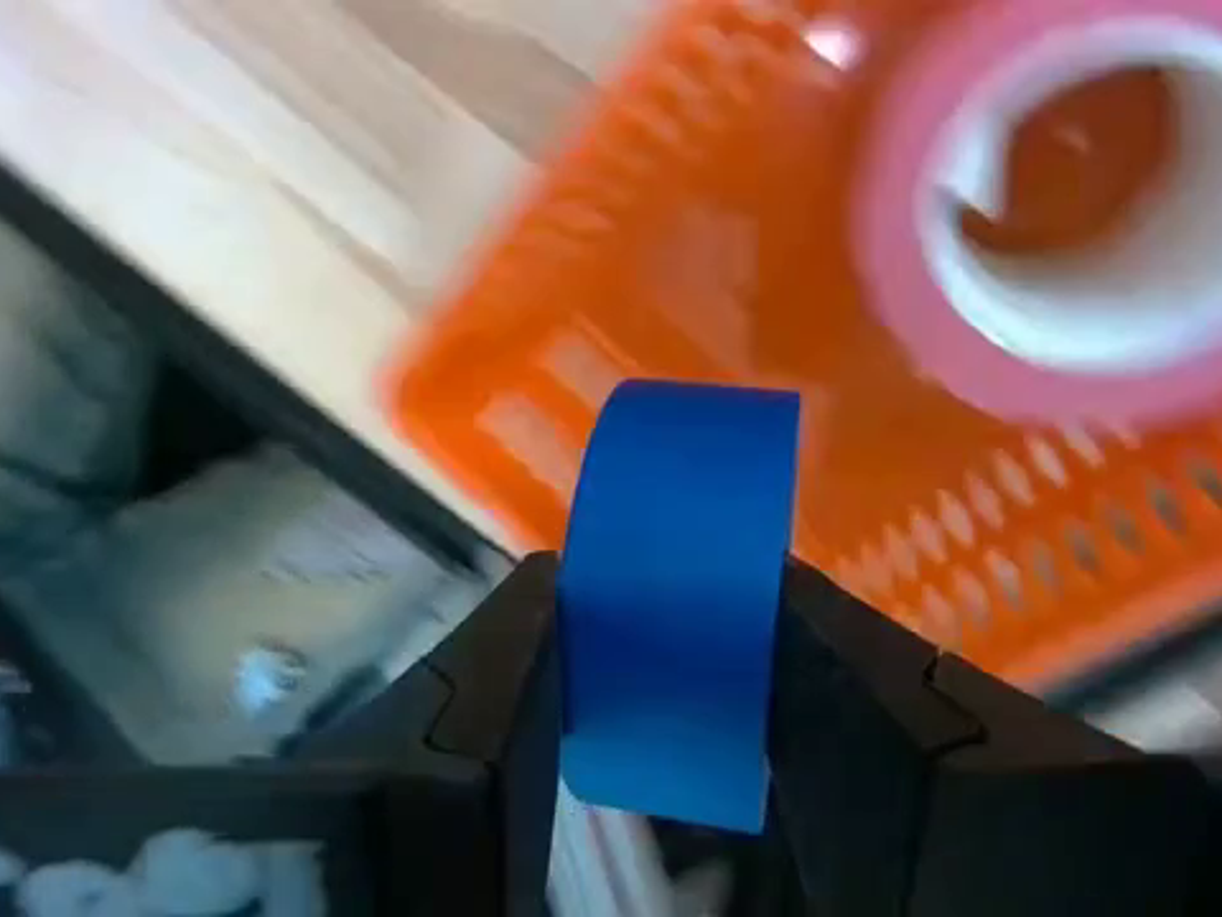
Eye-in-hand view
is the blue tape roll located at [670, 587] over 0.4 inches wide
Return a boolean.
True

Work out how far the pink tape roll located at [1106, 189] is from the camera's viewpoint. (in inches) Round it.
6 inches.

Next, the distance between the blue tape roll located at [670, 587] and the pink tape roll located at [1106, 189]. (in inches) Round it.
4 inches.

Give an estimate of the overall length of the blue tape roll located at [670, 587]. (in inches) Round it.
2 inches.

